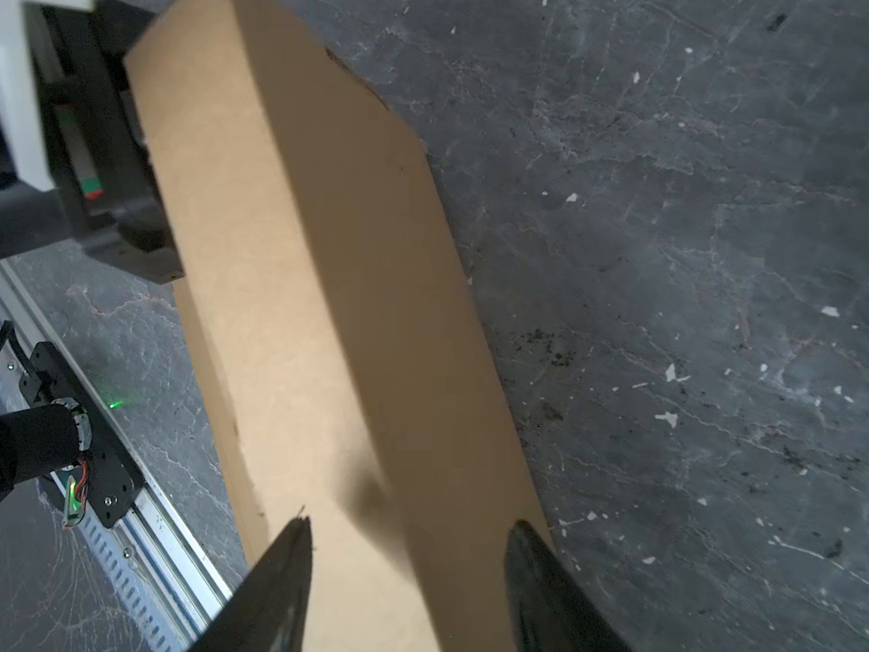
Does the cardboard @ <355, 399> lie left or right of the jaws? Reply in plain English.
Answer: Hmm, left.
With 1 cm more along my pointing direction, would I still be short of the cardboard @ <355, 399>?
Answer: yes
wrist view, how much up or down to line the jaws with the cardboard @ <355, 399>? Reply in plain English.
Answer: Offset is 2.1 cm up.
